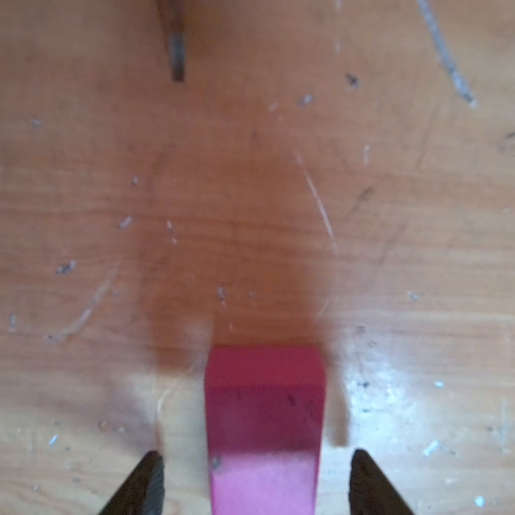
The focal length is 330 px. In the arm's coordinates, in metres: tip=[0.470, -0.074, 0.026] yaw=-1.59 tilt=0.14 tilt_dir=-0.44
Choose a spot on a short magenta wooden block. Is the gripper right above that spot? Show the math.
Short magenta wooden block: pixel (264, 505)
Spot straight below the gripper: (256, 467)
Offset right in the image ≈ 0.001 m
Offset up in the image ≈ -0.004 m
Image right, in the arm's axes = (cos(yaw), sin(yaw)) = (cos(-1.59), sin(-1.59)) = (-0.019, -1.000)
Image up, in the arm's axes = (-sin(yaw), cos(yaw)) = (1.000, -0.019)
Move = offset right * image right + offset up * image up = 0.001 * (-0.019, -1.000) + (-0.004) * (1.000, -0.019) = (-0.004, -0.001) m
Goal = tip + move = (0.470, -0.074) + (-0.004, -0.001) = (0.466, -0.075) m
Length of the move = sqrt((-0.004)^2 + (-0.001)^2) = 0.004 m
Lined up (within 0.02 m)? 0.004 < 0.02, so yes
